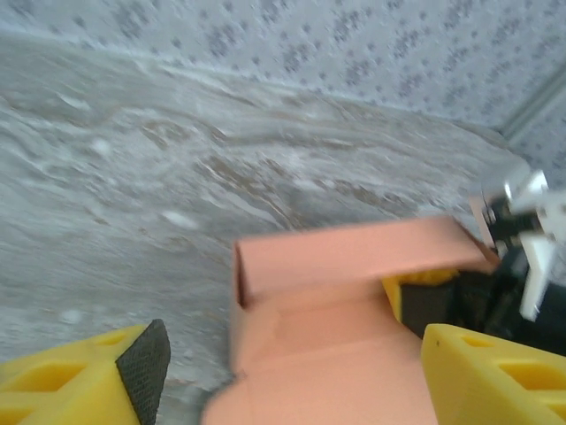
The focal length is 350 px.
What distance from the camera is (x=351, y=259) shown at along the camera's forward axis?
18.7 cm

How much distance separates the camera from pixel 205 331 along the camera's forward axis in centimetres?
26.1

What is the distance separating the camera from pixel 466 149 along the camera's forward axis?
624mm

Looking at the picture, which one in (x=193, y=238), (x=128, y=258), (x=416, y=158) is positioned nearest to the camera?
(x=128, y=258)

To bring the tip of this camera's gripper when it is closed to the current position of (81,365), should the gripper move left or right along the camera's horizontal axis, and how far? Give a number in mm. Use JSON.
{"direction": "left", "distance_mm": 43}

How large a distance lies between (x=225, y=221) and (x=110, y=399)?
267mm

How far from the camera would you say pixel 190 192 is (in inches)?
13.34

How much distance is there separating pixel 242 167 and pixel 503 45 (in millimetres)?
546

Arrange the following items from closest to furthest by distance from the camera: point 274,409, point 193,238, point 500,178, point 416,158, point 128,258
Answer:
point 500,178, point 274,409, point 128,258, point 193,238, point 416,158

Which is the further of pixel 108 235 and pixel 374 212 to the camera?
pixel 374 212

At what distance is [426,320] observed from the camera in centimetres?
24.0

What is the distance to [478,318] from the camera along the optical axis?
0.710ft

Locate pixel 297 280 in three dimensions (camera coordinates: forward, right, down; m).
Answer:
(0.178, 0.005, 0.034)

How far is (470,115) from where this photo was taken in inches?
28.80

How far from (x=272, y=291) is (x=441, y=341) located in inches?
4.06

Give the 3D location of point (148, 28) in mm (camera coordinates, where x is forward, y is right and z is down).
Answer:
(451, -182, -241)

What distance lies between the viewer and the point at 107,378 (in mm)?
66

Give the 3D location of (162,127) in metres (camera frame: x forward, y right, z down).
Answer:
(0.384, -0.139, -0.095)

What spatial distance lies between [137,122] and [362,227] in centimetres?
28.7

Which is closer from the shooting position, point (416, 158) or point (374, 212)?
point (374, 212)

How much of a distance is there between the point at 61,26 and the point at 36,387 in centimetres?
50.3

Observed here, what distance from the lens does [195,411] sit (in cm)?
22.6

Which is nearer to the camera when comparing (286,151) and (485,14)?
(286,151)

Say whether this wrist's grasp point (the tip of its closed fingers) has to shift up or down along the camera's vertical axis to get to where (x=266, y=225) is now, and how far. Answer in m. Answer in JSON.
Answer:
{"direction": "up", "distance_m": 0.023}

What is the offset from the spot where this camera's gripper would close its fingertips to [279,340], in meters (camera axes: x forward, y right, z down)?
(0.175, -0.007, 0.063)

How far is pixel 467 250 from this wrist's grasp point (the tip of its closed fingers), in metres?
0.15

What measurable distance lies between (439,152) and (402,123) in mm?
80
